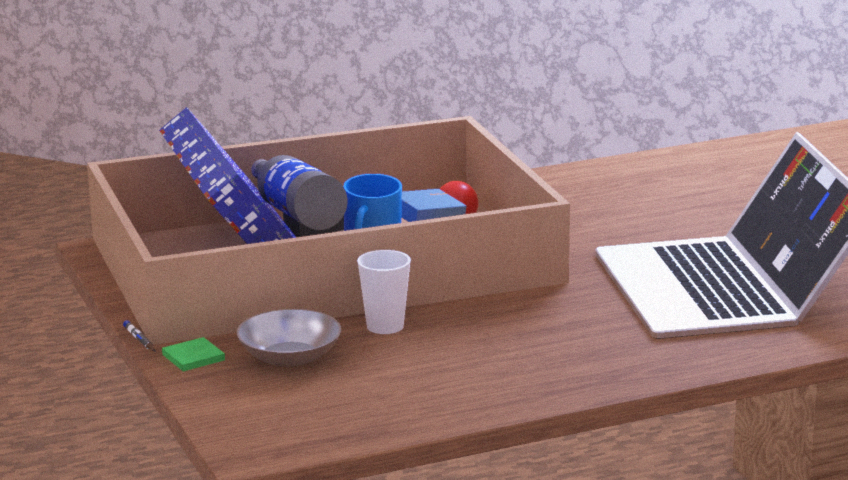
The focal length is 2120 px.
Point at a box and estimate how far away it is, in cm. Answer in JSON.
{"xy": [223, 181], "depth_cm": 285.6}
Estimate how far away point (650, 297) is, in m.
2.91
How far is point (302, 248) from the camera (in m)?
2.84
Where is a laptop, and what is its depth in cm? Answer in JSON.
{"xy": [746, 261], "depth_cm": 302.8}
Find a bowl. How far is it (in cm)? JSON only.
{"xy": [289, 336], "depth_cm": 281.5}
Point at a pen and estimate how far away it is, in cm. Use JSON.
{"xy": [138, 335], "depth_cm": 282.2}
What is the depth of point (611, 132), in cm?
536.5
